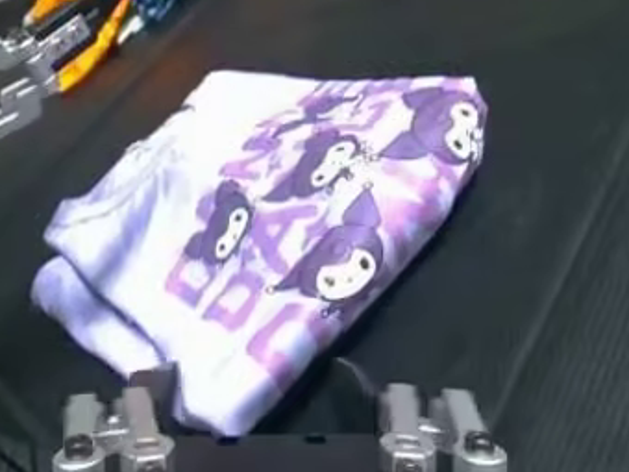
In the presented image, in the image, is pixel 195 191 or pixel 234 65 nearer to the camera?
pixel 195 191

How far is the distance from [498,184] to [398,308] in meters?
0.08

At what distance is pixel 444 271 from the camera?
27.0cm

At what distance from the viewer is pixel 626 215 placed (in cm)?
24.8

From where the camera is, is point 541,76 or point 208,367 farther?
point 541,76

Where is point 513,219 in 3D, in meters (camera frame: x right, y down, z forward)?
(0.083, -0.007, 0.272)

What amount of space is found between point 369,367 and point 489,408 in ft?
0.17

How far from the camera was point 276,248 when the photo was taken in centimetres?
25.6

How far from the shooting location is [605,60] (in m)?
0.31

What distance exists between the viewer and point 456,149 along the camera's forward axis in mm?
273

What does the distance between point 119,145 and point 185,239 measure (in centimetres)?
32.2

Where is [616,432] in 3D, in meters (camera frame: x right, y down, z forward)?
(0.090, 0.059, 0.197)

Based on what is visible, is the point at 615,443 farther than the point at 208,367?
No

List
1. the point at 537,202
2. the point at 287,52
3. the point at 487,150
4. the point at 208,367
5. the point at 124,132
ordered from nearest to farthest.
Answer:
the point at 208,367, the point at 537,202, the point at 487,150, the point at 287,52, the point at 124,132

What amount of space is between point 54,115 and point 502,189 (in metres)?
0.65

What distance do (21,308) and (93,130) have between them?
10.26 inches

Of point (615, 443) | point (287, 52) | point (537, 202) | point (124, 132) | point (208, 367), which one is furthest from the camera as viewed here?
point (124, 132)

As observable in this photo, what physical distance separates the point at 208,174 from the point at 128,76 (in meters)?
0.46

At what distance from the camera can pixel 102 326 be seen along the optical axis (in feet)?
0.98

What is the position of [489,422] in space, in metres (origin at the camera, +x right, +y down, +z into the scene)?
(0.058, 0.063, 0.216)

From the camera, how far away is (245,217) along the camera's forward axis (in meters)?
0.27

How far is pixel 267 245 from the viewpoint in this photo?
0.26 meters

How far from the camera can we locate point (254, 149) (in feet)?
1.00
